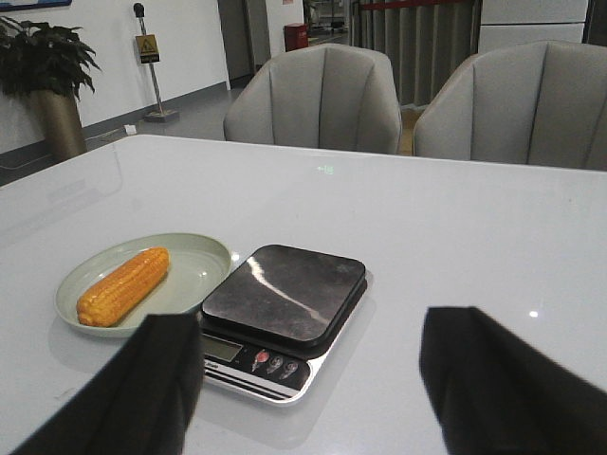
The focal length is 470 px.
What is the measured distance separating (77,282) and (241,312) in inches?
9.23

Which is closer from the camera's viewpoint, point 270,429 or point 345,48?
point 270,429

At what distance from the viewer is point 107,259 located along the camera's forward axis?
601mm

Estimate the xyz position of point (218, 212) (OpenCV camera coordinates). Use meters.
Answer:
(-0.133, -0.006, 0.754)

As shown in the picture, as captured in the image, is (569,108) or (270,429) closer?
(270,429)

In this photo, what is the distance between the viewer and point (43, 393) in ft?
1.41

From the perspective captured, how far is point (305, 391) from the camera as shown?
37.8 cm

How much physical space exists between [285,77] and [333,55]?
0.14 m

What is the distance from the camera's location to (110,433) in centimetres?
7.3

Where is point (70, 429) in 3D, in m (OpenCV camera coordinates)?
(-0.036, 0.033, 0.073)

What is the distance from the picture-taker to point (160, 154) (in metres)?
1.05

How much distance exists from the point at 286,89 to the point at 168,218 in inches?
26.79

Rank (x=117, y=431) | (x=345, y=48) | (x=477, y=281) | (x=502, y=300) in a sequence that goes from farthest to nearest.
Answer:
(x=345, y=48) → (x=477, y=281) → (x=502, y=300) → (x=117, y=431)

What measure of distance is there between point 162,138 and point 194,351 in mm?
1128

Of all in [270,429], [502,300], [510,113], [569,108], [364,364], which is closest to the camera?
[270,429]

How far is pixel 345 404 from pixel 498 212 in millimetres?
417

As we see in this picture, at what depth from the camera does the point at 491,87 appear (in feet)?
3.62

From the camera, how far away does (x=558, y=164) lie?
3.482 feet

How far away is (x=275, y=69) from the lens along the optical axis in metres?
1.30

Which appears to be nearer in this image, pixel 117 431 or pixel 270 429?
pixel 117 431

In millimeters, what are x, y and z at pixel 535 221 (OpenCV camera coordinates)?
(326, 7, 653)

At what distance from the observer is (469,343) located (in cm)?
10.0

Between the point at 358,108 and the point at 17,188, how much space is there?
79.8cm
